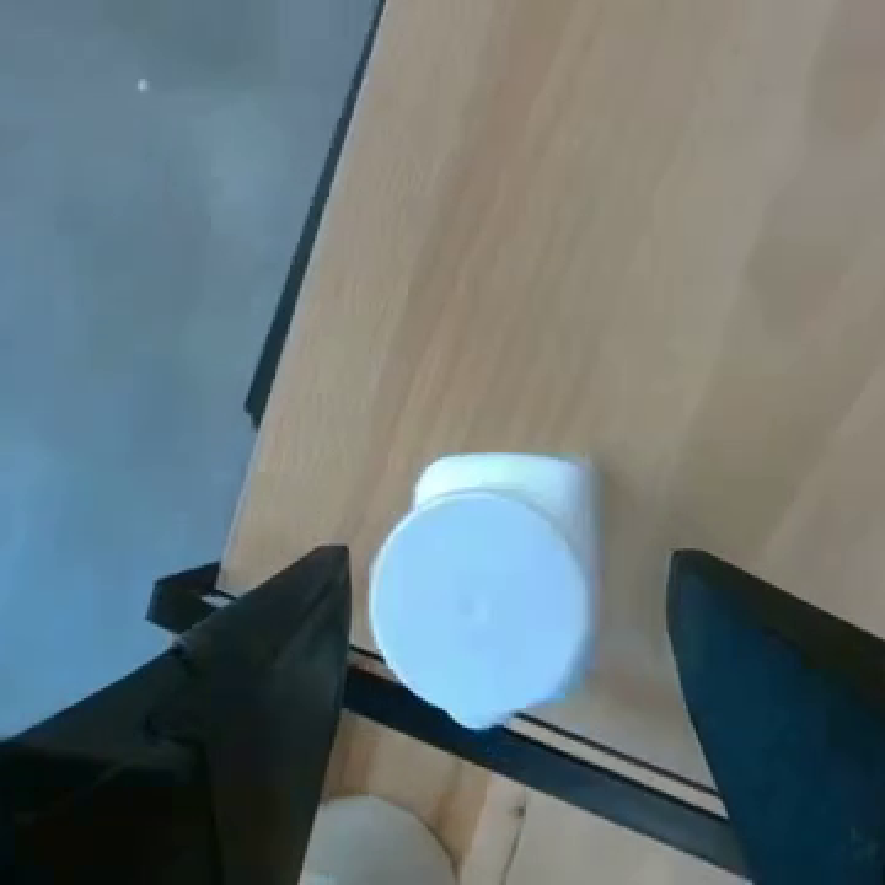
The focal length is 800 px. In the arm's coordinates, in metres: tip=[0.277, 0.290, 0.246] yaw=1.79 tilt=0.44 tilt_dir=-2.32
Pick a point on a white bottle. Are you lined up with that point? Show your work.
White bottle: at (485, 586)
Going straight down, the gripper lands at: (549, 566)
Error right in the image ≈ -0.010 m
Error up in the image ≈ -0.004 m
Image right, in the arm's axes = (cos(yaw), sin(yaw)) = (cos(1.79), sin(1.79)) = (-0.217, 0.976)
Image up, in the arm's axes = (-sin(yaw), cos(yaw)) = (-0.976, -0.217)
Move = error right · image right + error up · image up = -0.010 · (-0.217, 0.976) + (-0.004) · (-0.976, -0.217) = (0.006, -0.009) m
New position = tip + move = (0.277, 0.290) + (0.006, -0.009) = (0.283, 0.281) m
Distance to move = √(0.006² + (-0.009)²) = 0.011 m
Lined up (within 0.02 m)? 0.011 < 0.02, so yes
